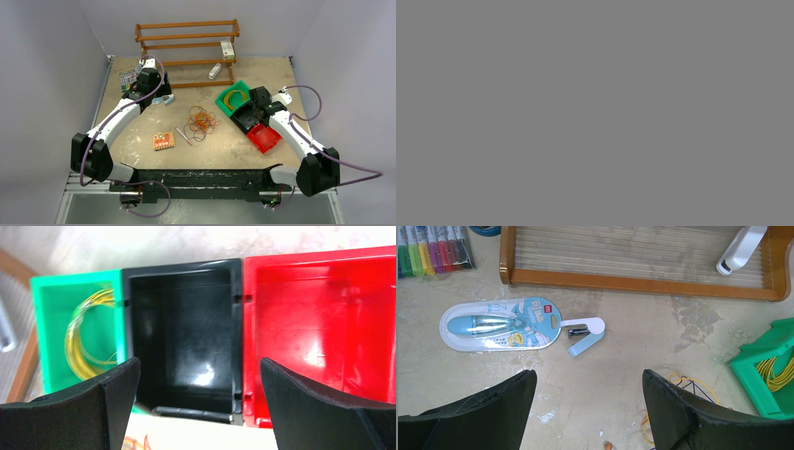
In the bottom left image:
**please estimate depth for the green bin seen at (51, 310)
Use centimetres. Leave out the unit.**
24.4

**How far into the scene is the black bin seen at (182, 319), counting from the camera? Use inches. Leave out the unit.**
10.8

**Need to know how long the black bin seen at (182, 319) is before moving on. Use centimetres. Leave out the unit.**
16.8

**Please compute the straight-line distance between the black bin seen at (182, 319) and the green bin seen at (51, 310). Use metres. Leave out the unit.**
0.160

